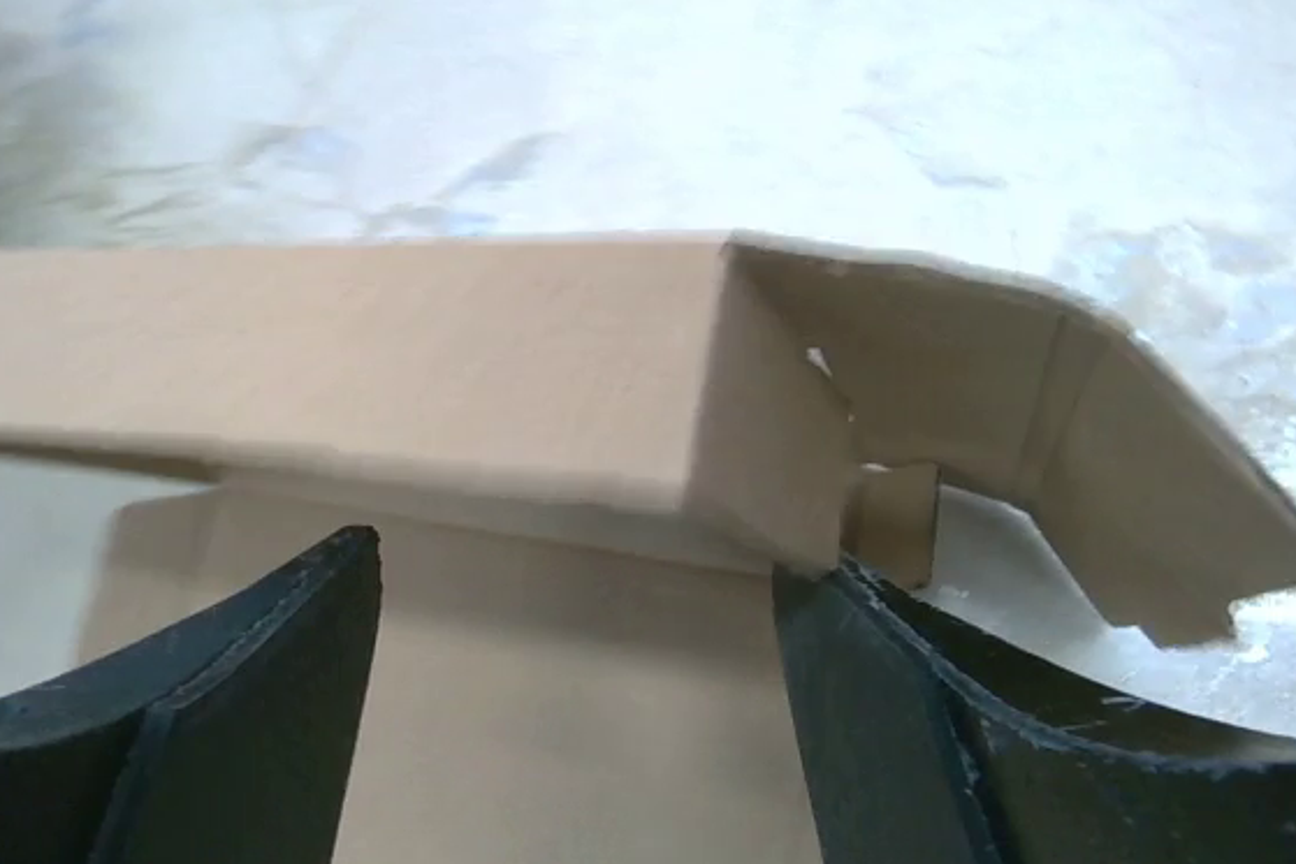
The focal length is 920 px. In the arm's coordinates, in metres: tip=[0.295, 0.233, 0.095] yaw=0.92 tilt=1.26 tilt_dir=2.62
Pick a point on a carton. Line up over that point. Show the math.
Carton: at (585, 434)
Spot straight below the gripper: (570, 545)
Error right in the picture ≈ 0.022 m
Error up in the picture ≈ -0.001 m
Picture right, in the arm's axes = (cos(yaw), sin(yaw)) = (cos(0.92), sin(0.92)) = (0.606, 0.796)
Picture up, in the arm's axes = (-sin(yaw), cos(yaw)) = (-0.796, 0.606)
Move = error right * picture right + error up * picture up = 0.022 * (0.606, 0.796) + (-0.001) * (-0.796, 0.606) = (0.014, 0.017) m
New position = tip + move = (0.295, 0.233) + (0.014, 0.017) = (0.309, 0.250) m
Length of the move = sqrt(0.014^2 + 0.017^2) = 0.022 m
Lined up before the move (within 0.02 m)? 0.022 >= 0.02, so no
